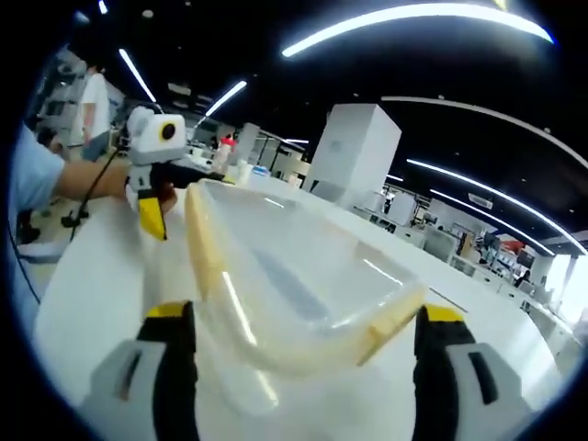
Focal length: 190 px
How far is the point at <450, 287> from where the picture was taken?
41 cm
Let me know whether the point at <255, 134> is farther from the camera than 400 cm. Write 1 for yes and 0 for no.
1
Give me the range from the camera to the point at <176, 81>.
352 cm
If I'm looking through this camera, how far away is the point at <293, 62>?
256 cm
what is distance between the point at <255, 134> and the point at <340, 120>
371 cm
